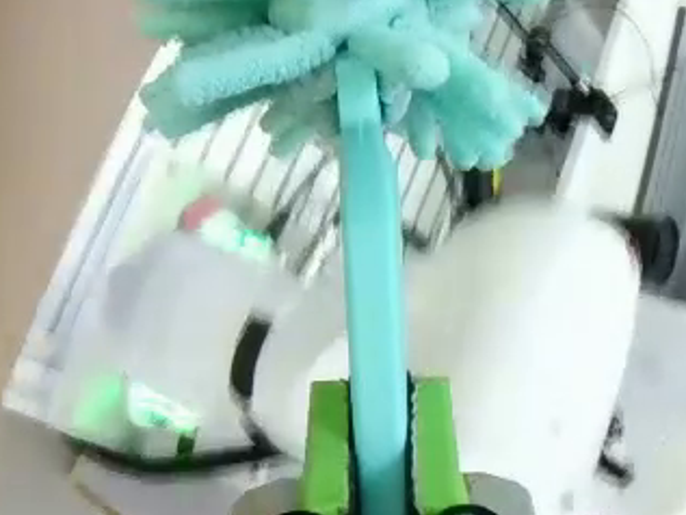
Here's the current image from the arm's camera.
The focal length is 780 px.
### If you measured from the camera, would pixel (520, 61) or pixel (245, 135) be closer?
Pixel (245, 135).

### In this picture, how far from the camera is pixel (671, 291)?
106.3 centimetres.

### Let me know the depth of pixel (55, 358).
59.3 centimetres.

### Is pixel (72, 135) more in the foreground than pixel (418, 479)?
No.

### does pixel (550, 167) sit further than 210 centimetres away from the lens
No.

